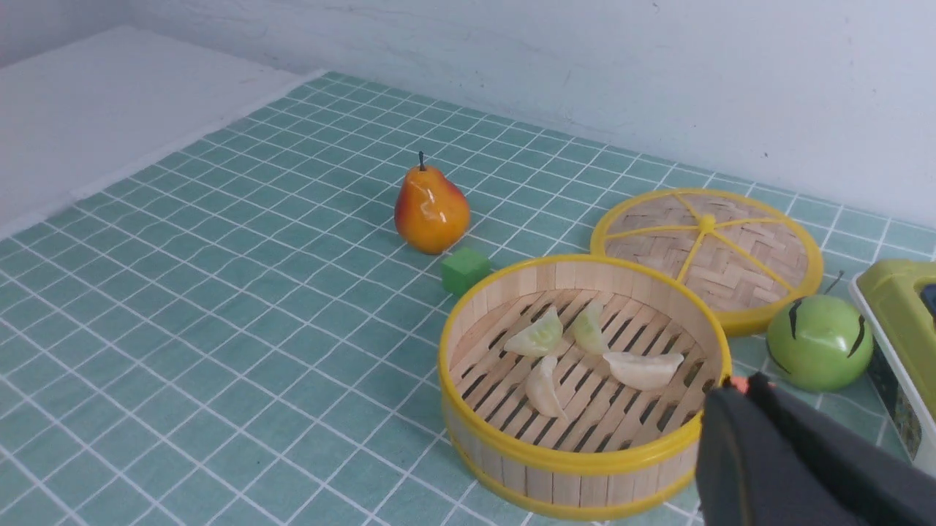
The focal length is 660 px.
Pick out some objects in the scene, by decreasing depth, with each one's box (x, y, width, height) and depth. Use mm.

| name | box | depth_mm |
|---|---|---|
| orange pear | [394, 151, 76, 104] | 677 |
| green cube | [442, 248, 49, 49] | 648 |
| bamboo steamer lid | [591, 188, 232, 149] | 640 |
| dumpling | [570, 301, 40, 53] | 572 |
| dumpling | [504, 306, 59, 51] | 570 |
| dumpling | [525, 356, 42, 66] | 526 |
| dumpling | [603, 353, 81, 38] | 516 |
| round bamboo steamer basket | [439, 255, 292, 266] | 434 |

